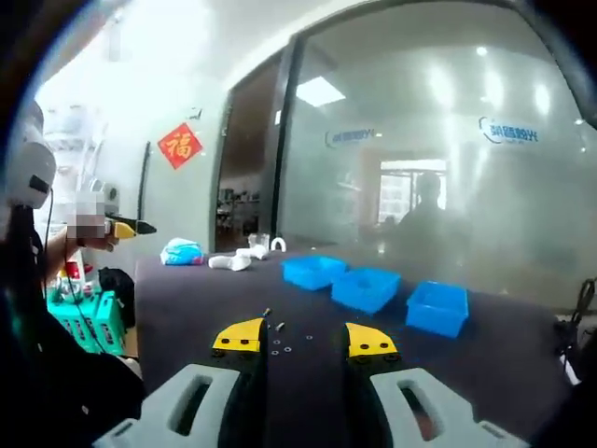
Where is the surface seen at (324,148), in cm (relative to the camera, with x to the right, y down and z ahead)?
(6.7, -36.3, 83.2)

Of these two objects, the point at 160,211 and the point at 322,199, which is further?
the point at 160,211

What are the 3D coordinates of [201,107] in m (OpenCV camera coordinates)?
(-1.026, -1.157, 1.400)

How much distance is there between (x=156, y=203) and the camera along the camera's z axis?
4.278 ft

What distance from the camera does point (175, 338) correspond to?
0.21 metres

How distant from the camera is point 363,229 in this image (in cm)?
72.3

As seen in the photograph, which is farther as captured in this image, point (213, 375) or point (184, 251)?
point (184, 251)

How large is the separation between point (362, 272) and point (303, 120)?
0.80m

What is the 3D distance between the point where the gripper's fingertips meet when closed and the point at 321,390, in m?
0.13

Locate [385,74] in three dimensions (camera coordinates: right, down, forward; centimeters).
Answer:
(32.2, -65.6, 59.3)

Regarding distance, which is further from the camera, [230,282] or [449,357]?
[230,282]

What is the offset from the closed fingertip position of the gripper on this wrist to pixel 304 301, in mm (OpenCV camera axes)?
(-21, 99, 282)

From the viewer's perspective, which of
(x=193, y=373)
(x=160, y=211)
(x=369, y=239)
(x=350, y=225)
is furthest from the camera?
(x=160, y=211)

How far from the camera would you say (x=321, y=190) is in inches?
33.50

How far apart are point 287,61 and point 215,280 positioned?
1.34 meters

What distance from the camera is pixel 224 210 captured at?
1.75m

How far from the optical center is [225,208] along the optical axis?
1.75m

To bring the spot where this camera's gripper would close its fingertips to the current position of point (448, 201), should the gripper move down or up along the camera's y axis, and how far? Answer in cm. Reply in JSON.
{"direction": "up", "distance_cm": 14.6}

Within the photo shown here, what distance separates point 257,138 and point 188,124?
78.8 centimetres

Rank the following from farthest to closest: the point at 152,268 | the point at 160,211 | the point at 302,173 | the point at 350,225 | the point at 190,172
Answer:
the point at 190,172, the point at 160,211, the point at 302,173, the point at 350,225, the point at 152,268

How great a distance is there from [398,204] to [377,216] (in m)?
0.09

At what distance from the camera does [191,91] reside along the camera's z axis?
1293 millimetres

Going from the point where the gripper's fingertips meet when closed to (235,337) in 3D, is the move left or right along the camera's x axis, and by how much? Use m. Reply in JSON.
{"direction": "left", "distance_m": 0.047}

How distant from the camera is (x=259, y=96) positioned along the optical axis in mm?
1284

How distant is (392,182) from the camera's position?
2.087 ft

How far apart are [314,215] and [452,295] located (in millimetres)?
650

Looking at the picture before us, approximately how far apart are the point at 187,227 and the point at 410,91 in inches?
72.33
